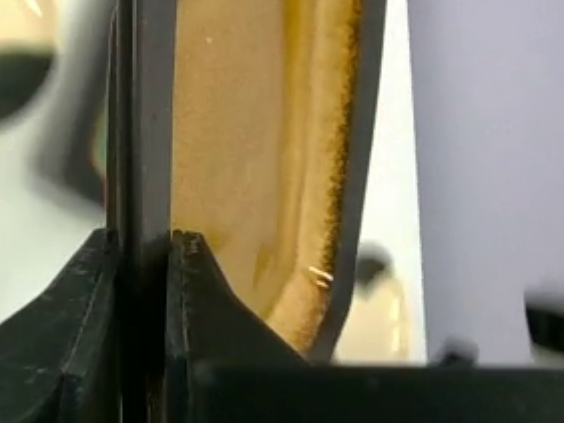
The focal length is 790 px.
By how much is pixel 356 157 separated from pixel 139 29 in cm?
9.4

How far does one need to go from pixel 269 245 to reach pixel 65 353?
0.12 m

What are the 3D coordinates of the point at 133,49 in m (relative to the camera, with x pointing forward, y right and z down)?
(0.131, -0.025, -0.028)

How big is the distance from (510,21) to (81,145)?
0.58 meters

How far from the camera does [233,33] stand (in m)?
0.17

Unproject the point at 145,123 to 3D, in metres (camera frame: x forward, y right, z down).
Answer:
(0.133, -0.024, -0.015)

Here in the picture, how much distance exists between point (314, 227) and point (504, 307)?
2.337ft

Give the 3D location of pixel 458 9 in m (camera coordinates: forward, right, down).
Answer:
(0.930, 0.202, -0.236)

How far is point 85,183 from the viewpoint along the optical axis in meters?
0.50

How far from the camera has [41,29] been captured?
1.548 feet

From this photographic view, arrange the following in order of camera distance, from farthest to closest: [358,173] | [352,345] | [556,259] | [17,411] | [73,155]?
1. [556,259]
2. [352,345]
3. [73,155]
4. [358,173]
5. [17,411]

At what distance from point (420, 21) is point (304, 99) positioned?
79.7cm

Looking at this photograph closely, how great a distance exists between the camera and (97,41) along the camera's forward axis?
20.28 inches

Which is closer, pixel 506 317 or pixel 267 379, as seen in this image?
pixel 267 379

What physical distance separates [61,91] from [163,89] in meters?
0.37

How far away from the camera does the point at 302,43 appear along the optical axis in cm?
19.4

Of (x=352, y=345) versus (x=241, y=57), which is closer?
(x=241, y=57)

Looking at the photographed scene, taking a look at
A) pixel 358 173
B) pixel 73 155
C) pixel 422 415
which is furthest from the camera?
pixel 73 155

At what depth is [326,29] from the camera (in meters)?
0.20

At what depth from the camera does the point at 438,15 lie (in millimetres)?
942

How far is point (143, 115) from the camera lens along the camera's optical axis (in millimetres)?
133

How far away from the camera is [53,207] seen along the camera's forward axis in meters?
0.47

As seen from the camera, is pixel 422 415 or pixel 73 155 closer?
pixel 422 415
